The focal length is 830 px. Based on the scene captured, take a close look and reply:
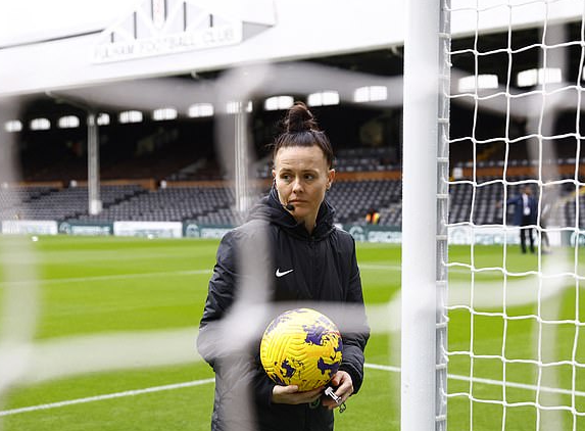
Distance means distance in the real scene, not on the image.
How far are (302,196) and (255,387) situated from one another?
517 millimetres

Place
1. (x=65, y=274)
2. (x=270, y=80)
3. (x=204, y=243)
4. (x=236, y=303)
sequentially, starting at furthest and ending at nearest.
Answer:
(x=204, y=243), (x=65, y=274), (x=236, y=303), (x=270, y=80)

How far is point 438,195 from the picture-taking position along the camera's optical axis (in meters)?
2.48

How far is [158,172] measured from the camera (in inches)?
193

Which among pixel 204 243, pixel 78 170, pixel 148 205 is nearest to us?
pixel 78 170

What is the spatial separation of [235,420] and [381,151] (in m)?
24.3

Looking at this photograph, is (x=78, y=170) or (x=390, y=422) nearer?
(x=78, y=170)

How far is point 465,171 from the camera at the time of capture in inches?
905

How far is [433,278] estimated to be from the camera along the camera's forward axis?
96.0 inches

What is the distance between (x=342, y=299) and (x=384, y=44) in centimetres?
1289

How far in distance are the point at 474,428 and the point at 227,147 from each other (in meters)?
3.72

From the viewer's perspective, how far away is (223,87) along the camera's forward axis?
1198 mm

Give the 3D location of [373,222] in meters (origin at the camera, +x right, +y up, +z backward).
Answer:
(2.34, -0.19, -24.18)

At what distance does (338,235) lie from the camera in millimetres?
2472

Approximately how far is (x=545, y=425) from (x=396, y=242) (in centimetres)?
1689

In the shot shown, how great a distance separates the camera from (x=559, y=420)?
4.60m

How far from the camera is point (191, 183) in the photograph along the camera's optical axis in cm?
731

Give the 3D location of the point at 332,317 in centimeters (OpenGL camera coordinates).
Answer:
(12, -29, -241)

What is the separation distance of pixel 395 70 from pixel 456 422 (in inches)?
670

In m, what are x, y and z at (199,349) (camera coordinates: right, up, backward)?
(-0.25, -0.36, -2.25)

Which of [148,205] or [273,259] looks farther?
[148,205]

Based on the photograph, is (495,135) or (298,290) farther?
(495,135)

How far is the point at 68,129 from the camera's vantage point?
2404mm
